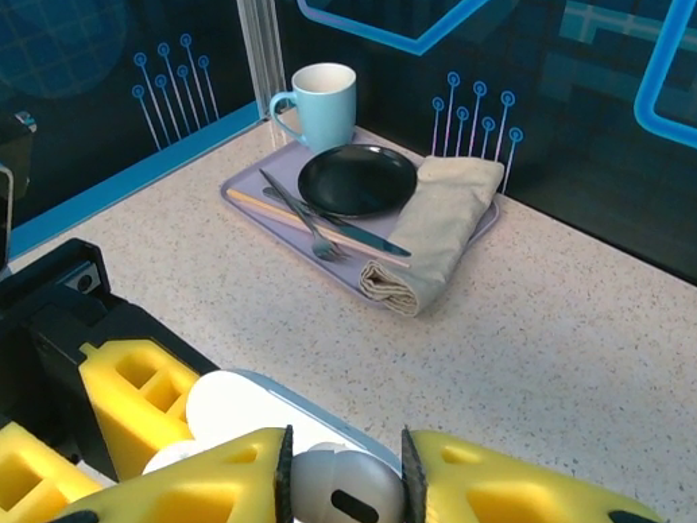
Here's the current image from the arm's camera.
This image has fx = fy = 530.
I want to know how far the held earbud @ 337,498 is from the camera. Answer in inches. Leave out the unit.

3.2

I want to know how far the point at 50,140 is from the camera. Answer in inches. Leave out the unit.

26.4

I want to know how far the point at 406,297 is from the camera. Answer in inches. Leave out the unit.

20.1

I want to know how far the point at 612,508 is from the camera. Answer in inches. Leave out the unit.

2.5

I want to know how far the point at 241,212 is from the camera. Answer in inches. Leave out the unit.

26.2

I want to know how far the point at 535,479 is from the camera. Answer in inches. Leave out the unit.

2.7

what depth is the point at 51,179 at
Answer in inches. Leave out the unit.

27.3

